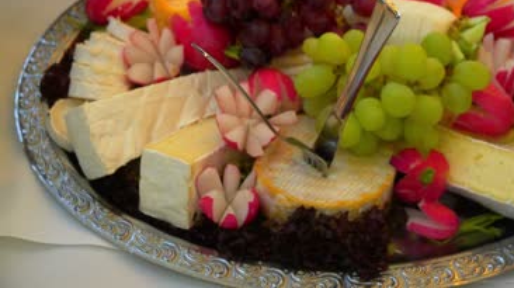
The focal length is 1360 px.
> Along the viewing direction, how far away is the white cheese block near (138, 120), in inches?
37.5 in.
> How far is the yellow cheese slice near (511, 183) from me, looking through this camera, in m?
0.913 m.
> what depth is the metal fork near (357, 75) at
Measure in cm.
87.7 cm.
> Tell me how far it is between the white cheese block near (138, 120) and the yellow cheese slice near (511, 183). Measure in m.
0.263 m.
